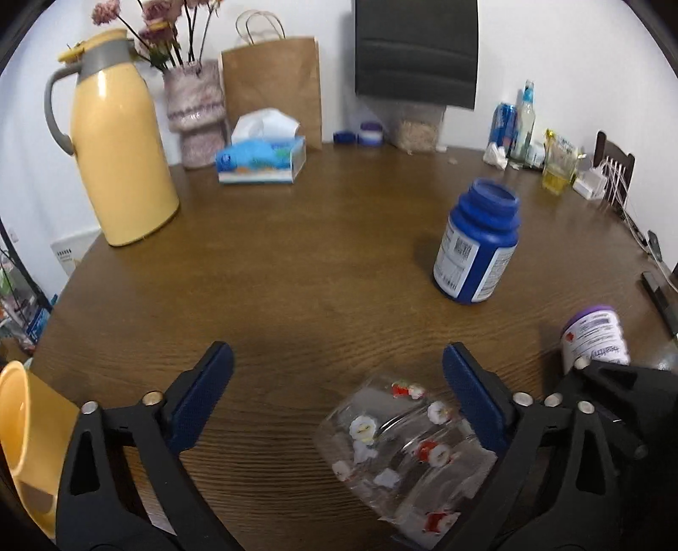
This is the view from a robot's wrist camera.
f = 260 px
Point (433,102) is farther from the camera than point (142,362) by 261 millimeters.
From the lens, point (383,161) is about 472 millimeters away.
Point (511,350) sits 173 millimeters from the camera.
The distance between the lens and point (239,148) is 364 millimeters.
